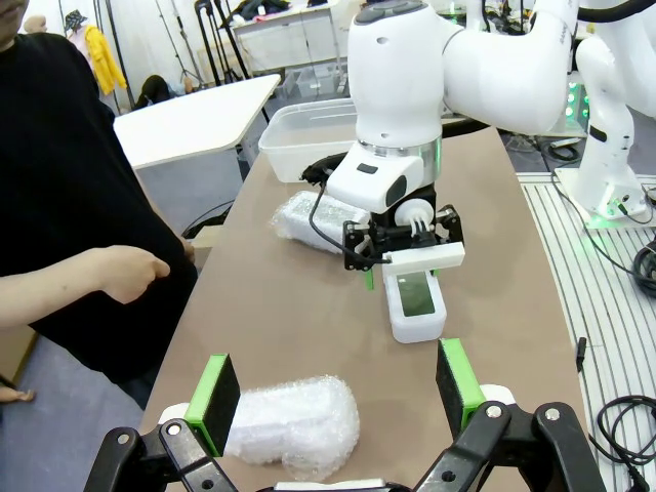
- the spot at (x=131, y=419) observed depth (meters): 1.42
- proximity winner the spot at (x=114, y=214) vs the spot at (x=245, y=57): spot at (x=114, y=214)
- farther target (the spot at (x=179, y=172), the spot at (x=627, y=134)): spot at (x=179, y=172)
